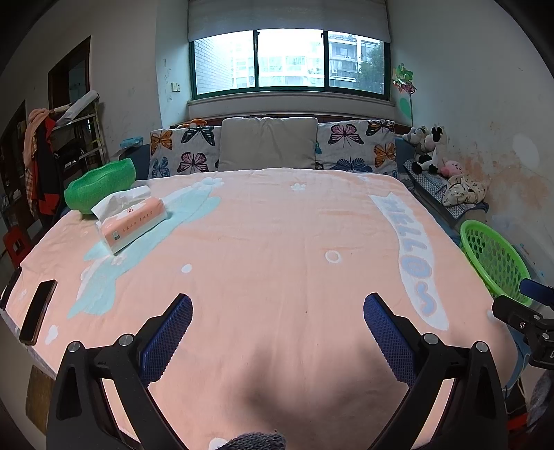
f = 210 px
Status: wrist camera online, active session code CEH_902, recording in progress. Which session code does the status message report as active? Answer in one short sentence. The active session code is CEH_902.
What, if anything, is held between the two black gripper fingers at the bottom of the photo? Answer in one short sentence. The gripper fingers are open and hold nothing.
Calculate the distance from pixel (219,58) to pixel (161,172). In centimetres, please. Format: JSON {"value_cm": 144.7}
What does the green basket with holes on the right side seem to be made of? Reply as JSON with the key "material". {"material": "plastic"}
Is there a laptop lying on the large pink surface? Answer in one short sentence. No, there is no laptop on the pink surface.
